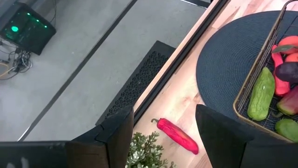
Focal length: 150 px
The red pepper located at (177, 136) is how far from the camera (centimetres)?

around 38.2 centimetres

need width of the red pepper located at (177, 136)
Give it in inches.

around 1.3 inches

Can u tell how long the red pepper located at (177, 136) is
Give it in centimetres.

around 12.8 centimetres

